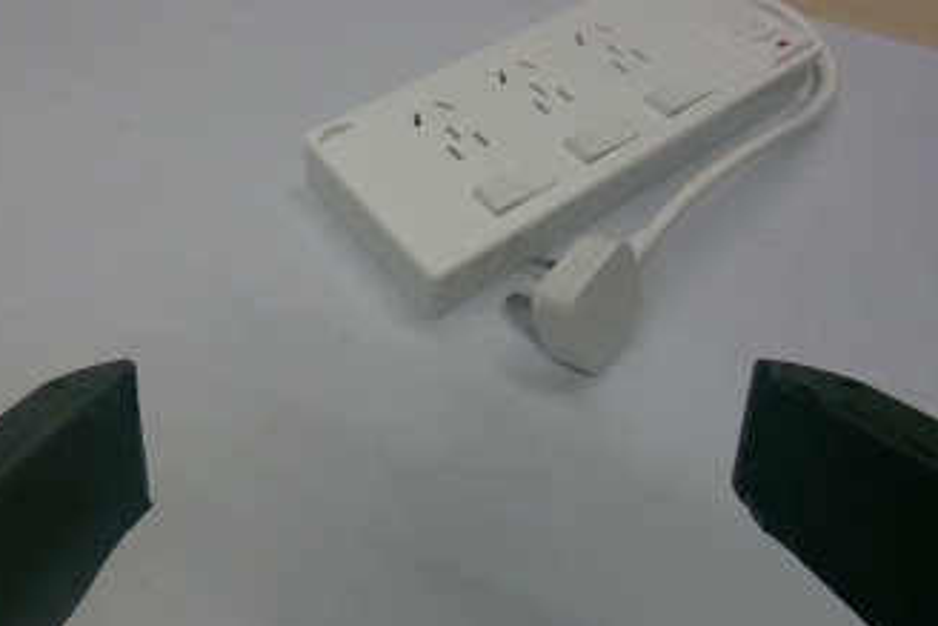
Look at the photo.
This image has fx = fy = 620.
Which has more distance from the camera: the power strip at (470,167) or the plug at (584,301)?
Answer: the power strip
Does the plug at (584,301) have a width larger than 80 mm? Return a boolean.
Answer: false
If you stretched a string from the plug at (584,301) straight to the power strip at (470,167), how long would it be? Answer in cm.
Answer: 7.2 cm
